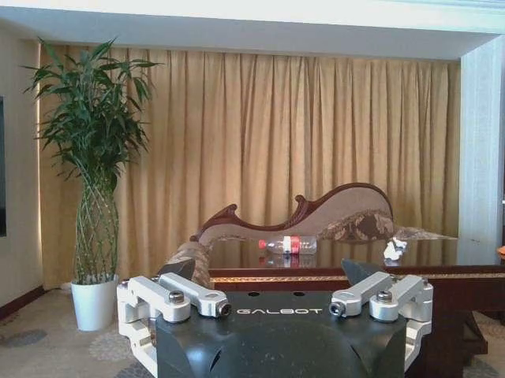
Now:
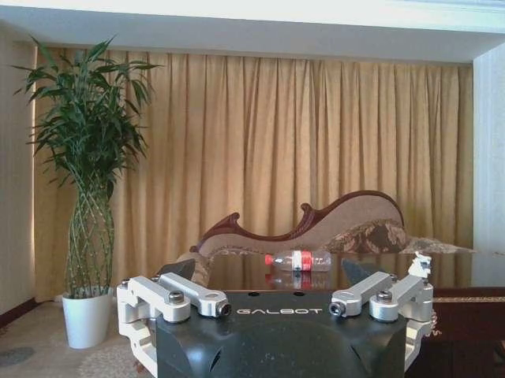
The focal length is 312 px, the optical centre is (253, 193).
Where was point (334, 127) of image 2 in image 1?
[328, 122]
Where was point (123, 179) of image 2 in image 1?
[126, 173]
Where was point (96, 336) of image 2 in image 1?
[104, 319]
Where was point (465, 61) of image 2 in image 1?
[454, 59]
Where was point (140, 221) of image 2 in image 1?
[142, 213]
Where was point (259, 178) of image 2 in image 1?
[256, 171]
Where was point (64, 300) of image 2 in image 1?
[72, 286]
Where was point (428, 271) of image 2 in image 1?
[400, 253]
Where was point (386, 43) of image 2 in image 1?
[377, 42]
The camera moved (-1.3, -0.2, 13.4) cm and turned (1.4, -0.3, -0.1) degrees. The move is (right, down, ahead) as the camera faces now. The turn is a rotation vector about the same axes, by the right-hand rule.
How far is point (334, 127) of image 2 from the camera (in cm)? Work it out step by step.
Same point in image 1: (328, 122)
Lens distortion: small
Without the rotation = (328, 122) rotated by (-1.4, 0.3, 0.1) degrees = (329, 130)
Disparity in x = 329 − 334 = -5 px, too small to triangulate
Depth ≈ 305.1 cm
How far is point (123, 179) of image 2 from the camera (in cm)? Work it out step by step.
Same point in image 1: (126, 173)
Lens distortion: small
Without the rotation = (126, 173) rotated by (-1.4, 0.3, 0.1) degrees = (128, 180)
Disparity in x = 128 − 123 = 5 px, too small to triangulate
Depth ≈ 285.0 cm
